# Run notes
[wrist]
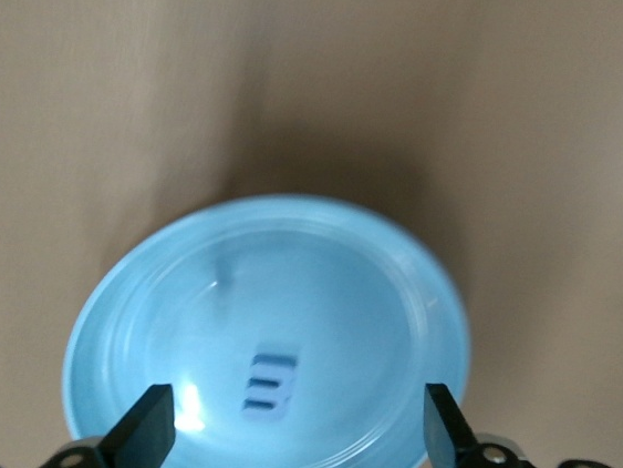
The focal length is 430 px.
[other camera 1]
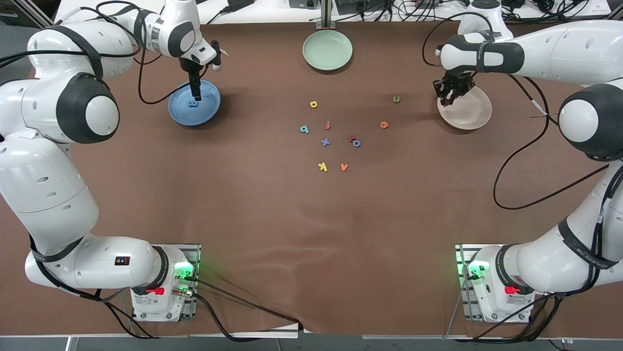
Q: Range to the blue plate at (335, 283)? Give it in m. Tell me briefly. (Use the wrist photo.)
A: Maybe 0.218 meters.
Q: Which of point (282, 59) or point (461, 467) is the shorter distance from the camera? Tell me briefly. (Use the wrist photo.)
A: Point (461, 467), by the look of it.
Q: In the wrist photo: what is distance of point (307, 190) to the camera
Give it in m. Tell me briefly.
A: It's about 0.207 meters away.
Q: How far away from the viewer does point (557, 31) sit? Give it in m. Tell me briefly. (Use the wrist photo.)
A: Depth: 0.200 meters.
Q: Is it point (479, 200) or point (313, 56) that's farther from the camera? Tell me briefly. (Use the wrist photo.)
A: Point (479, 200) sits farther back.
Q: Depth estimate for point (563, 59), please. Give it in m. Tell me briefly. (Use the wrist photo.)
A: 0.204 meters from the camera.
